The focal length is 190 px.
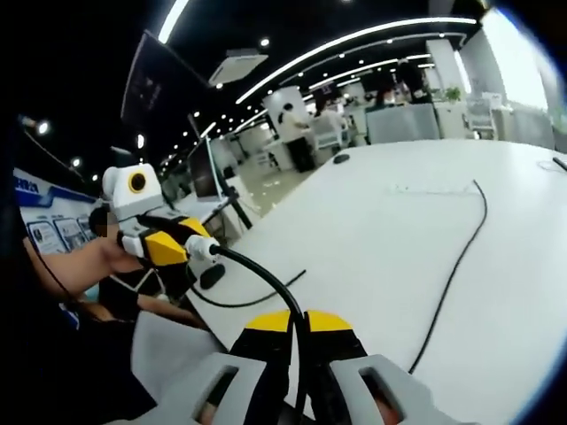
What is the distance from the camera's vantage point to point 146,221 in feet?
0.537

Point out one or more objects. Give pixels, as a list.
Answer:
- thin black cable (272,276)

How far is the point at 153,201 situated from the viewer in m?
0.182

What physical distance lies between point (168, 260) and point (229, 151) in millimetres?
5791

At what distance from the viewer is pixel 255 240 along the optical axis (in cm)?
61.3

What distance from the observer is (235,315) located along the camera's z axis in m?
0.364

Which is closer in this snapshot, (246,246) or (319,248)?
(319,248)

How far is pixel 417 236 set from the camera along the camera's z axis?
1.086ft

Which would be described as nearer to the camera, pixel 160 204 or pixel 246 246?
pixel 160 204

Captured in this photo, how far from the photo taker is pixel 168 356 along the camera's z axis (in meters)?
0.198

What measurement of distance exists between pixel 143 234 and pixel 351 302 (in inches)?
12.18

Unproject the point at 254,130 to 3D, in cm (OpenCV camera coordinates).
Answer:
(-115.1, -277.5, 523.3)

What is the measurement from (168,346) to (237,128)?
6.129 meters

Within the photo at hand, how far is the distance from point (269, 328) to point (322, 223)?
470mm

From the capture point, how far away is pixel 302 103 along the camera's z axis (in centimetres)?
517.4

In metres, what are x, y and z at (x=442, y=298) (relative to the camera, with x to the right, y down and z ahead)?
(0.232, 0.121, 0.202)

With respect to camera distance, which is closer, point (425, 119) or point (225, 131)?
point (425, 119)

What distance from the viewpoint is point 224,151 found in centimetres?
513.3
